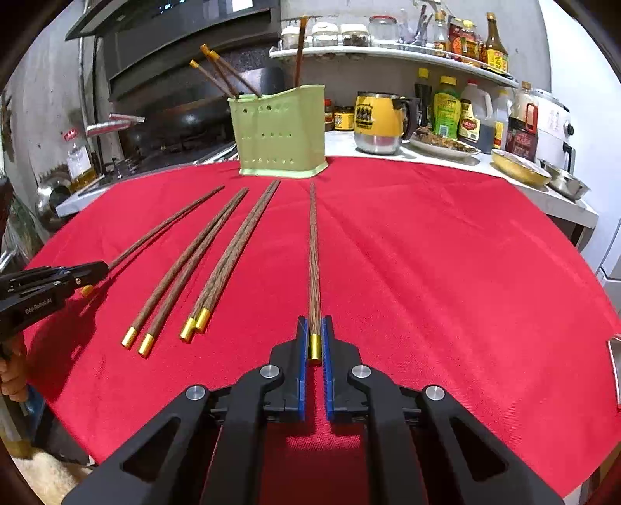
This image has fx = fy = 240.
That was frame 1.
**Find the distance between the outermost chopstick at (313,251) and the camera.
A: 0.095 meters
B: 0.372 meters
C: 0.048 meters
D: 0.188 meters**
D

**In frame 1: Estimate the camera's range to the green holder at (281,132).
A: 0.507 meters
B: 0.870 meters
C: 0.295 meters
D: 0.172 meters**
C

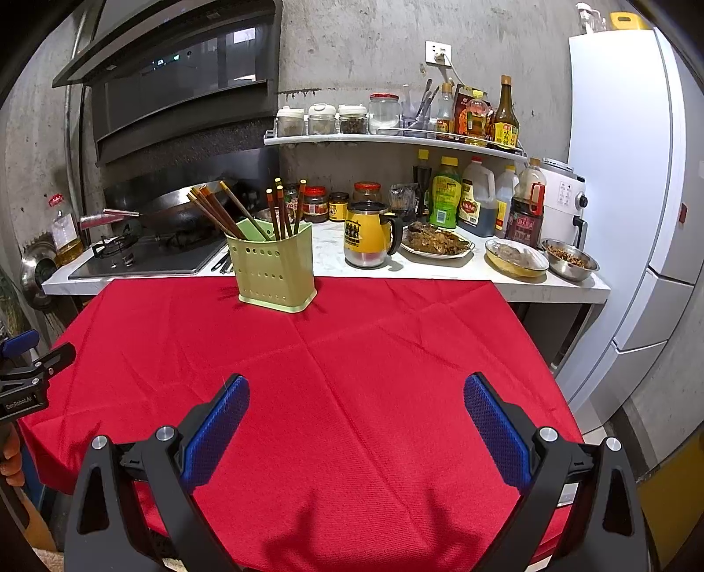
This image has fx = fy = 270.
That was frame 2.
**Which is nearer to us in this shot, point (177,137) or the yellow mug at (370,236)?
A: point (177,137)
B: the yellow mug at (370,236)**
B

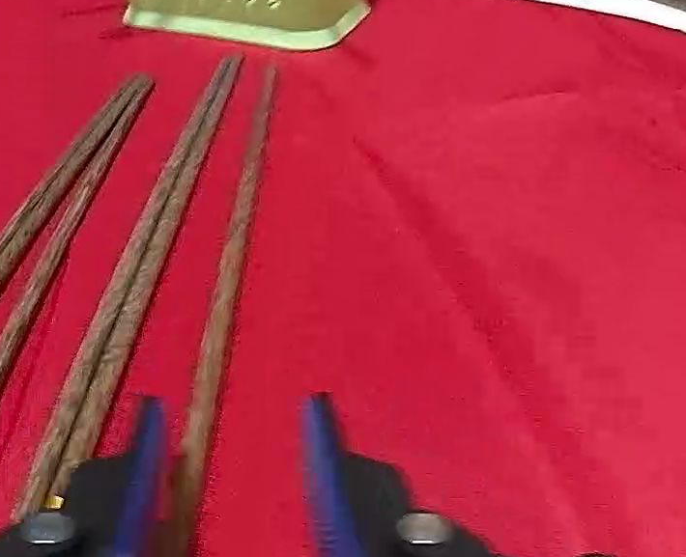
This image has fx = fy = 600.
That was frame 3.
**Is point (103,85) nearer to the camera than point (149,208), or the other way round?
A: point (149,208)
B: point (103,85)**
A

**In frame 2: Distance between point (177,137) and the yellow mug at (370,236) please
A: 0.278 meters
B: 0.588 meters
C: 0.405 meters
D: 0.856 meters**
D

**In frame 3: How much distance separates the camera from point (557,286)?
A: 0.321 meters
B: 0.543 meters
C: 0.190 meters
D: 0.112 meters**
C

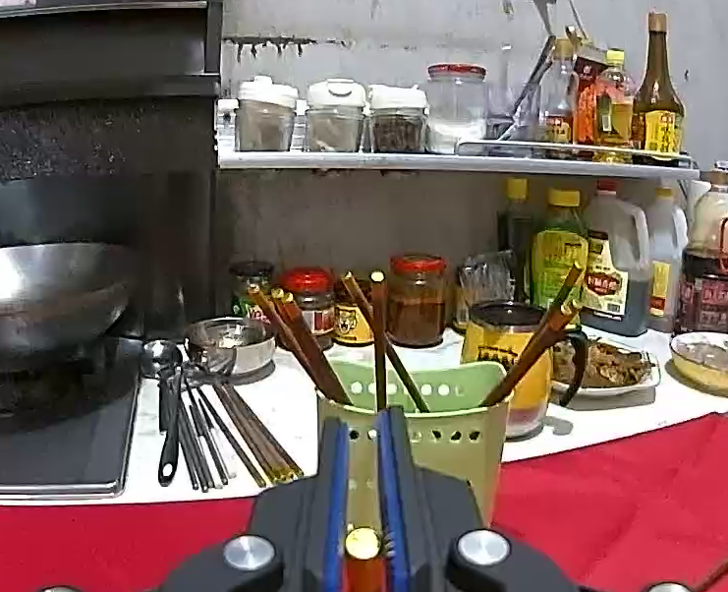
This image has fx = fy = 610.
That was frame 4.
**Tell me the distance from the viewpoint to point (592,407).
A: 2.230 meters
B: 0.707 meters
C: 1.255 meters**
B

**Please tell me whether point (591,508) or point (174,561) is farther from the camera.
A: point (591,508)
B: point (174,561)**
A

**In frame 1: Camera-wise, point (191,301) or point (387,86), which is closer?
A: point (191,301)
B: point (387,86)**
A

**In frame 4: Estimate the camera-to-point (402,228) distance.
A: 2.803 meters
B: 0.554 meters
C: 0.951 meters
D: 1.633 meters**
C

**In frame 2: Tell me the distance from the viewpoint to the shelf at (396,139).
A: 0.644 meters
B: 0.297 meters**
A

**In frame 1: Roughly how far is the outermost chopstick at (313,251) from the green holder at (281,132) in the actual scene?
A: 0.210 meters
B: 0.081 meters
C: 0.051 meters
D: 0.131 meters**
A

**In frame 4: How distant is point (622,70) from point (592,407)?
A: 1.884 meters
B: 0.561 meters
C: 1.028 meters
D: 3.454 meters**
B

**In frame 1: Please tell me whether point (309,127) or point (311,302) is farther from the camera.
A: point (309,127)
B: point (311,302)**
A

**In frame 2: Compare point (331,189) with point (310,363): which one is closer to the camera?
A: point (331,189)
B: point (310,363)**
B

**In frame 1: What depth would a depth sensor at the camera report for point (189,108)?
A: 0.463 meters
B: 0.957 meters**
A

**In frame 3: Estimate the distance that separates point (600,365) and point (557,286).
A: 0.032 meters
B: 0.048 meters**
A

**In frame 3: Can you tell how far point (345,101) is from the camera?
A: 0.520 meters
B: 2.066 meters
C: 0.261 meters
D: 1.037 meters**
C

